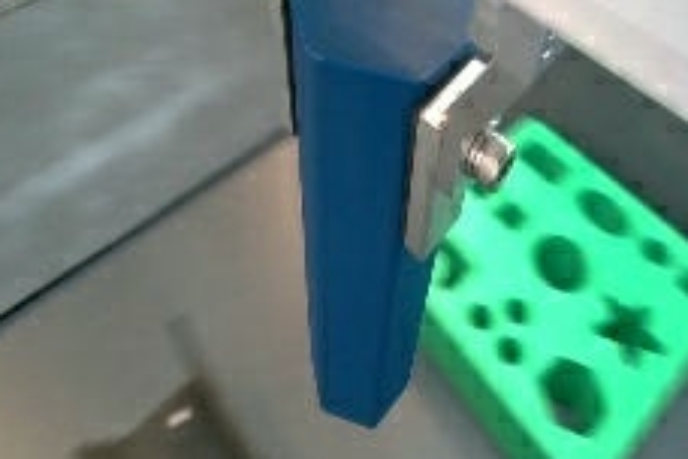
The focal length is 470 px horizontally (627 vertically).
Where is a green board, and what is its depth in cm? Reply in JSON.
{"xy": [562, 312], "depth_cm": 39.9}
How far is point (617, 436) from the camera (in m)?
0.344
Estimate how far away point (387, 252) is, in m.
0.141
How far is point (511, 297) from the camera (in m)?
0.408
